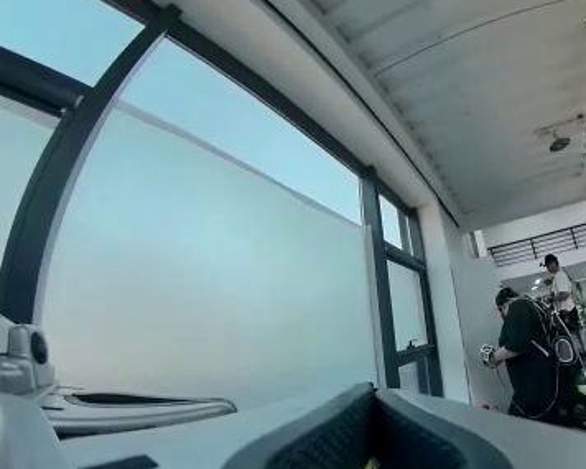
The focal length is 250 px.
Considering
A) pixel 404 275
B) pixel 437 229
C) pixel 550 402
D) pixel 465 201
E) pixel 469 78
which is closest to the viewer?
pixel 550 402

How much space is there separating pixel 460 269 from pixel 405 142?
4.203 feet

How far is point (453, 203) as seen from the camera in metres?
2.660

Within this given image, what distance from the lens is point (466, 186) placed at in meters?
2.478

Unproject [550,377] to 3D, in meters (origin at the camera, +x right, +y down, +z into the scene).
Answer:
(1.440, 0.837, 0.781)

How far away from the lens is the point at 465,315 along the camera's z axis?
1.774 meters

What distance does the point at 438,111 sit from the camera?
1679 mm

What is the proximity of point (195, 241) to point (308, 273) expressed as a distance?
56.6cm

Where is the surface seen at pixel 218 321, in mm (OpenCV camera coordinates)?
(-275, 300, 880)

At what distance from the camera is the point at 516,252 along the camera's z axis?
13.719ft

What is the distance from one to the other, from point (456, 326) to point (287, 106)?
2.208m

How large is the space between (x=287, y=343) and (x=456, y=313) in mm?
1696

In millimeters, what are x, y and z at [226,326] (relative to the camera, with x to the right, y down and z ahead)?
(-250, 323, 891)

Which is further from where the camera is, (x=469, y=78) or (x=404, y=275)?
(x=404, y=275)

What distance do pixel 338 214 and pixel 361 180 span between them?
1.879ft

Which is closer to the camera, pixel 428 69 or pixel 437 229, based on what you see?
pixel 428 69

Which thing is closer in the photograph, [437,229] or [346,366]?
[346,366]

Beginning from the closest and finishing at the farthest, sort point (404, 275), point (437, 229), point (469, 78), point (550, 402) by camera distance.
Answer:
point (550, 402), point (469, 78), point (404, 275), point (437, 229)

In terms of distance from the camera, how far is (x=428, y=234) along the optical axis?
230.9 centimetres

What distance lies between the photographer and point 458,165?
2193 mm

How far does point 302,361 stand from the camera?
104.0cm

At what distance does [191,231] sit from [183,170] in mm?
246

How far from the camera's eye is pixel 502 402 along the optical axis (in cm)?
123.5
